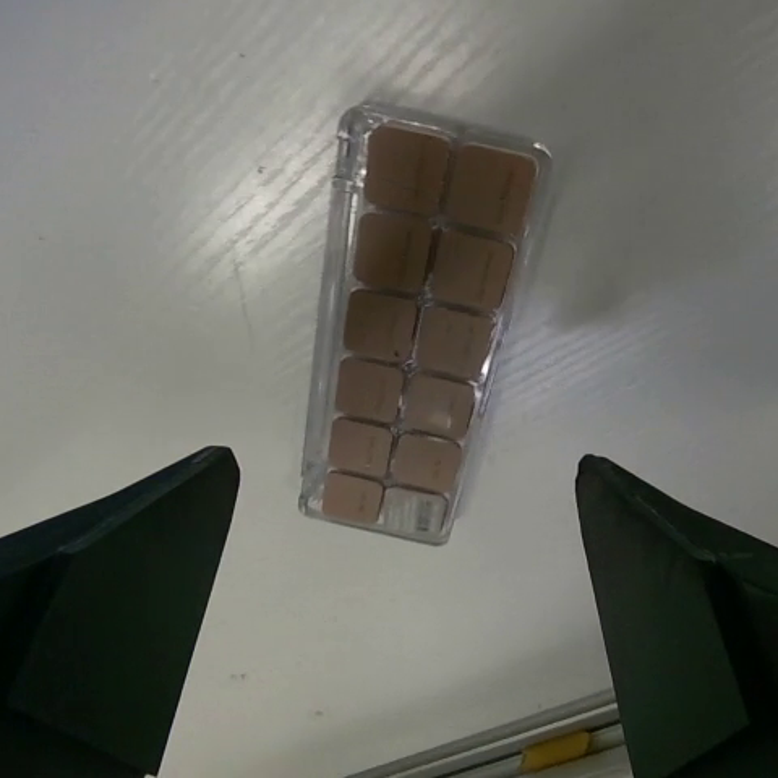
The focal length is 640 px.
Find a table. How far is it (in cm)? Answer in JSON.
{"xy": [104, 195], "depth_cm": 17.4}
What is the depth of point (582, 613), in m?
0.234
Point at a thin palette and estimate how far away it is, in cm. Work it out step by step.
Location: (425, 324)
Edge pixels: (319, 312), (499, 337)
Apparent size = sqrt((499 - 319)**2 + (337 - 312)**2) = 182 px
Actual size ~ 5.1 cm
Depth = focal length * actual size / apparent size = 640 * 5.1 / 182 = 17.9 cm
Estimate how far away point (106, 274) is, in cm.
18.7
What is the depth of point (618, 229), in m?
0.161
